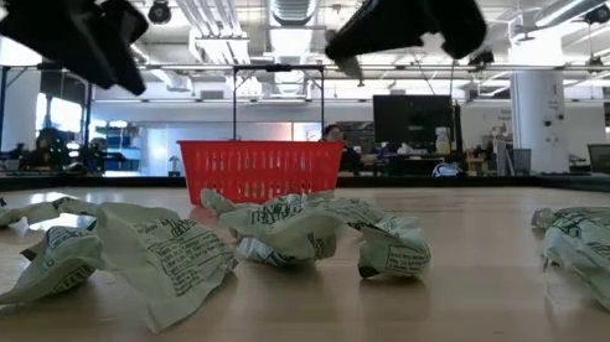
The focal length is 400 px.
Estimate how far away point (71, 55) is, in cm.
28.8
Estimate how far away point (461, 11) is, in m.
0.247
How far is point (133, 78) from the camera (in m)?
0.337
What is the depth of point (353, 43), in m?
0.339
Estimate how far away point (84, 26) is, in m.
0.293
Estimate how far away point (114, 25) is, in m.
0.349
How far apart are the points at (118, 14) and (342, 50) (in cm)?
19.6
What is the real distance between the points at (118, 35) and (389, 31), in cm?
22.9
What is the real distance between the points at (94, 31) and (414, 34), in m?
0.270
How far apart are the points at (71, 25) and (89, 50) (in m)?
0.021
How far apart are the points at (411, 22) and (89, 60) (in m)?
0.237
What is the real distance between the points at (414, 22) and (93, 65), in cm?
23.8
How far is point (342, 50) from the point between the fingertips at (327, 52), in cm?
1.5
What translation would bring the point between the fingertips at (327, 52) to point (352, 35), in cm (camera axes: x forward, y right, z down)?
-1.9, 1.8, -1.1
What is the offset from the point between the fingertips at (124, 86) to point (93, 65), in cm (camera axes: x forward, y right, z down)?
-2.7, -1.2, -1.3
